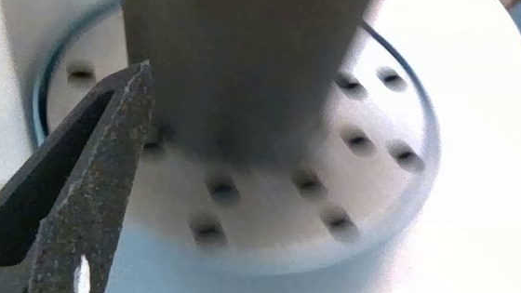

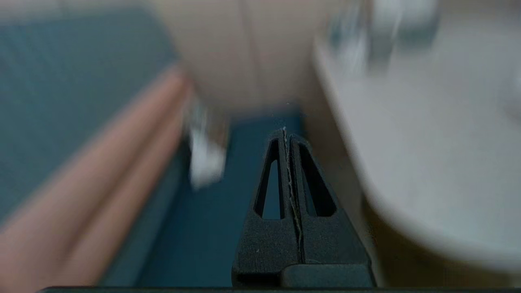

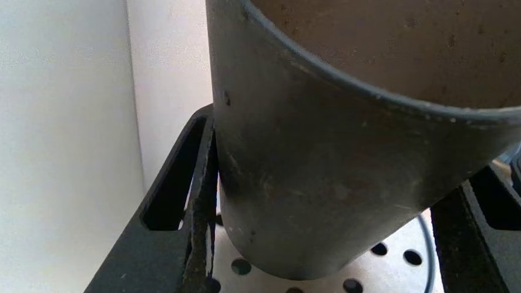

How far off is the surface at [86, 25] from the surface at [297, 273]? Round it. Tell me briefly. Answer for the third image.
It comes to 5 inches.

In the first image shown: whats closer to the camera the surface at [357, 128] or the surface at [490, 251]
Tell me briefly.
Pretty sure it's the surface at [357, 128].

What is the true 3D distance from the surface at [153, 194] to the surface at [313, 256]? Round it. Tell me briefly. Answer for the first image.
Best guess: 2 inches.

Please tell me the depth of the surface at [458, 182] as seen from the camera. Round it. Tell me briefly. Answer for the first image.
The camera is 11 inches from the surface at [458, 182].

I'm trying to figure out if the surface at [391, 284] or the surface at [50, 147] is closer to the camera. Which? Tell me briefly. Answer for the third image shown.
The surface at [50, 147] is closer.

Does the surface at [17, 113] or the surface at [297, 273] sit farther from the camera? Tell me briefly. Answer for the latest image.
I'd go with the surface at [297, 273].

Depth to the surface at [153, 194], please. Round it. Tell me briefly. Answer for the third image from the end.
Maybe 7 inches.

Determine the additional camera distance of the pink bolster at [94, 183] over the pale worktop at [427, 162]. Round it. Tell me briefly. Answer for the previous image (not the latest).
Roughly 8 inches.

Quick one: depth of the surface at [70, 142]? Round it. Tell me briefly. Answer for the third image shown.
I'd say 5 inches.

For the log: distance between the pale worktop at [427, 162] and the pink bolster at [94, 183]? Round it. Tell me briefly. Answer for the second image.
approx 28 inches

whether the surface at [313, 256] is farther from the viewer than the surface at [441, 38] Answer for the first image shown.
No.

